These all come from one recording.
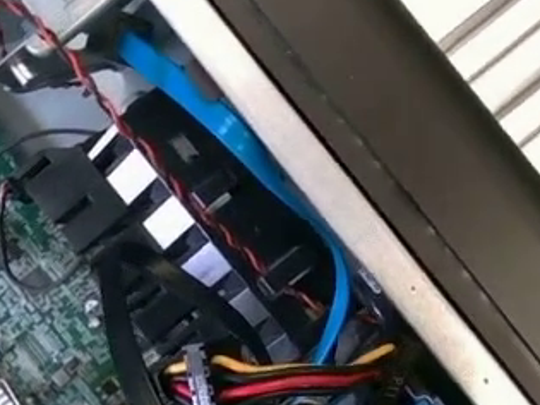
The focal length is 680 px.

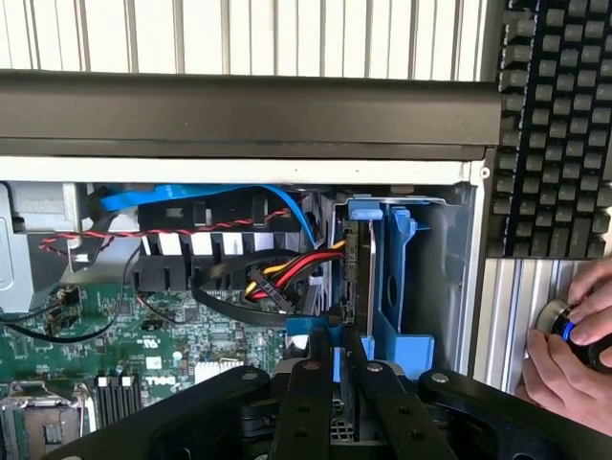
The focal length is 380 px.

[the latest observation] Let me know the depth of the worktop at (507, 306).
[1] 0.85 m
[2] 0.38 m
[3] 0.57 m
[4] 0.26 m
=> 2
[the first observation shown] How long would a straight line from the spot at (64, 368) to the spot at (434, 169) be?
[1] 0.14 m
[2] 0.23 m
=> 2
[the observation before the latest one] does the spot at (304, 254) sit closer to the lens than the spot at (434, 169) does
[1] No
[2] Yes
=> 1
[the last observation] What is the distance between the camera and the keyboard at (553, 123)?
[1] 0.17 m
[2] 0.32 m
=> 2
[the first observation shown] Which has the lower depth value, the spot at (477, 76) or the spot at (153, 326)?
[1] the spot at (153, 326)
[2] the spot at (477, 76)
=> 1
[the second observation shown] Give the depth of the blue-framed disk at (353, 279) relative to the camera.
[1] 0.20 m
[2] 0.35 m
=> 1
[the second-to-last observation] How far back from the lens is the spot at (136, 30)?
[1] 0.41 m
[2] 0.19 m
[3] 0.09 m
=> 2
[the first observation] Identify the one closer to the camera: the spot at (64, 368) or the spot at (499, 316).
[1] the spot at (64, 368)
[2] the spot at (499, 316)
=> 2
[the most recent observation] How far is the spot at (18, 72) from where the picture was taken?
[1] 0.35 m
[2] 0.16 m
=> 2
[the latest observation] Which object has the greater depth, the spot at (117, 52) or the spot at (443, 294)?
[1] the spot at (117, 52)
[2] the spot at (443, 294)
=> 1
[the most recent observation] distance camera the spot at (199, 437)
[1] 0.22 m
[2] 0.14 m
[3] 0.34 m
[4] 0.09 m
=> 4
